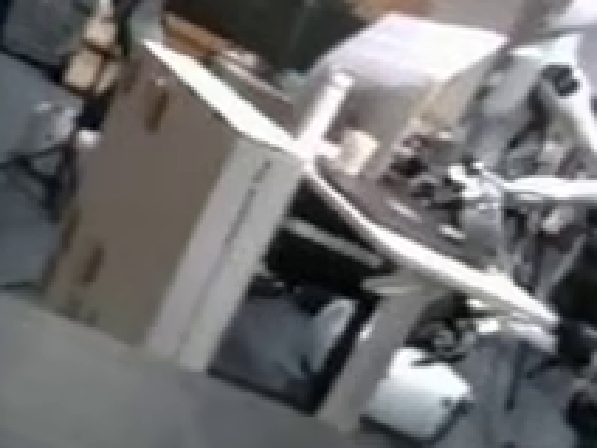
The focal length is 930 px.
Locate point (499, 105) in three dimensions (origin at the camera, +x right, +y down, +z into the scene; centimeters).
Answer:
(58.9, -35.1, 303.3)

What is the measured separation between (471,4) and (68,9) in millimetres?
2731

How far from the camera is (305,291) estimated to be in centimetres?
420.2

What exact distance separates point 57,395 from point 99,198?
1248 millimetres

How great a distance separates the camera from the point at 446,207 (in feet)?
9.723

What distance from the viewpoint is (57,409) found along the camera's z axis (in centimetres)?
51.8

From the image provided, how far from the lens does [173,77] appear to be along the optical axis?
61.91 inches

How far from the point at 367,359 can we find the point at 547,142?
5.398ft

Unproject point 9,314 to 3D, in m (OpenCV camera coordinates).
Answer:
(-0.193, 0.059, 0.595)

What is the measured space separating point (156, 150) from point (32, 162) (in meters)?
2.489

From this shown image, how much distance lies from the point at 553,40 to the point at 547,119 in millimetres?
237

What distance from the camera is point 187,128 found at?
56.81 inches

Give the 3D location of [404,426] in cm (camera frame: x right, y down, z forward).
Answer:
(32.8, 65.7, 306.5)

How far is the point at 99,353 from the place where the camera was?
2.008ft

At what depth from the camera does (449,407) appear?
3086 millimetres

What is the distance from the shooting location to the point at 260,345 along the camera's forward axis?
3.303 m

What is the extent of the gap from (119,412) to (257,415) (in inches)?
5.20

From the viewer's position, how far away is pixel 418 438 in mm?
3100

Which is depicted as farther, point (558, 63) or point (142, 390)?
point (558, 63)
